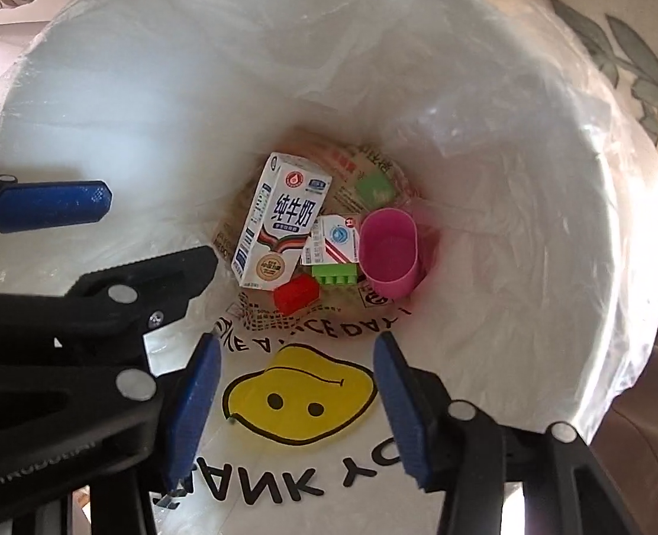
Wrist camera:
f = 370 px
Pixel (x=552, y=395) lies at roughly 0.090 metres from the camera.
Pixel (x=529, y=419) sits 0.098 metres from the camera.
Out of pixel (x=257, y=456) and pixel (x=410, y=378), the one further from the camera is pixel (x=257, y=456).
The distance from the camera to pixel (x=371, y=398) is 0.216 metres.
From where the picture was taken, pixel (x=279, y=71) is about 0.162 metres away.
